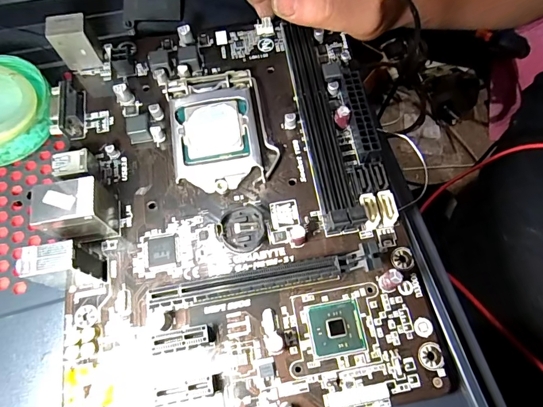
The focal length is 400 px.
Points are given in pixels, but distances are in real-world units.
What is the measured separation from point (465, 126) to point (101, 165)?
26.77 inches

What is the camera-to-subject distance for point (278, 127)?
231 mm

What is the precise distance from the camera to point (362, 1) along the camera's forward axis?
0.227 metres

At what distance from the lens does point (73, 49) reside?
0.233m

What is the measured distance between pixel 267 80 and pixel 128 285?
0.139 meters

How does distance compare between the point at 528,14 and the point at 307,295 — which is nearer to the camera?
the point at 307,295

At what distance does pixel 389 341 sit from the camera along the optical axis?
0.185 metres

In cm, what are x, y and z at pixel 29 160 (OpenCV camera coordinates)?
(-13.4, -2.4, 23.0)

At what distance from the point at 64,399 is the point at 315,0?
0.763 feet

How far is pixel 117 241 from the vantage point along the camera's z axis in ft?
0.687

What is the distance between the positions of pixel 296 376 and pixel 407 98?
0.667 m

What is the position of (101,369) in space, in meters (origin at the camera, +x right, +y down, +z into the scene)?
(-0.075, 0.074, 0.185)

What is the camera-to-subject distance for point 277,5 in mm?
224

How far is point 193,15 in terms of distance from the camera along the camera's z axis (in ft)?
0.874

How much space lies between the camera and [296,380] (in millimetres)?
181

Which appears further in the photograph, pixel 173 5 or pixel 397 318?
pixel 173 5

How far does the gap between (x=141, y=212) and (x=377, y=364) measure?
5.44 inches

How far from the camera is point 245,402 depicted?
0.585 feet

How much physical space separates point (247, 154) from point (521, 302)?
19.0cm

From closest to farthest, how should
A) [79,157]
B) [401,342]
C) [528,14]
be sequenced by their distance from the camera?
1. [401,342]
2. [79,157]
3. [528,14]

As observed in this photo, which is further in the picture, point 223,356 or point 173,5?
point 173,5

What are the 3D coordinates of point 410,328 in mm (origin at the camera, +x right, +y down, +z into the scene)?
(65, 58, 186)

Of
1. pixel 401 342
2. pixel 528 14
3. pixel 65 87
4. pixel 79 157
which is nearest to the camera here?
pixel 401 342
